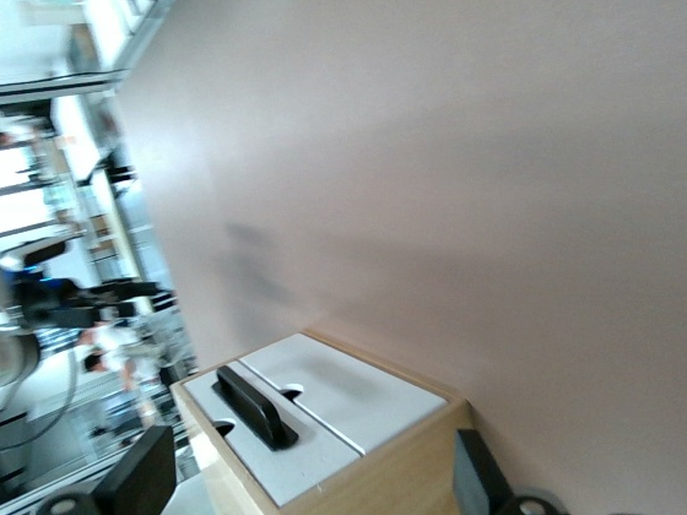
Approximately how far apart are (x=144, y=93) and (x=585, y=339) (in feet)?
3.613

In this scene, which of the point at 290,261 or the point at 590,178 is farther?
the point at 290,261

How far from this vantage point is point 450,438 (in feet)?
1.430

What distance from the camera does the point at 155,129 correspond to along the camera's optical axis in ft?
3.692

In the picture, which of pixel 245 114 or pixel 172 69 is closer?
pixel 245 114

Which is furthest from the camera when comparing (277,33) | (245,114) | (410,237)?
(245,114)

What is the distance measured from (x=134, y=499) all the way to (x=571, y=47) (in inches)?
11.47

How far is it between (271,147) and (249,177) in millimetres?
107

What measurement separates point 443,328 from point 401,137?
176 mm

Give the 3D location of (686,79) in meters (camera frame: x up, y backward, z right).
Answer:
(0.085, -0.222, 0.162)

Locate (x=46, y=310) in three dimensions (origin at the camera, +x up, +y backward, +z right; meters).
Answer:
(-0.078, -0.690, -0.433)

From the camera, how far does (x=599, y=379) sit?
0.314 meters

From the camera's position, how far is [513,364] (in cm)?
37.8

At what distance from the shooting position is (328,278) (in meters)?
0.610

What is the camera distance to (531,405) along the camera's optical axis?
1.229 ft

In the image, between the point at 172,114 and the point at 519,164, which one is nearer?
the point at 519,164

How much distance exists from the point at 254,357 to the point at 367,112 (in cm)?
38.2

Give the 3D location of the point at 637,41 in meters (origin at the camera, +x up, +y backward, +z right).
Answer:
(0.108, -0.234, 0.147)

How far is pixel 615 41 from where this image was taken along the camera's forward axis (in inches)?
9.56

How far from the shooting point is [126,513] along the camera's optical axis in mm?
116

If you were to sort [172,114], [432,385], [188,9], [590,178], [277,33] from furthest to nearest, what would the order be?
[172,114], [188,9], [277,33], [432,385], [590,178]

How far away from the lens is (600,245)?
0.284 metres

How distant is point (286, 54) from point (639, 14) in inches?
14.75
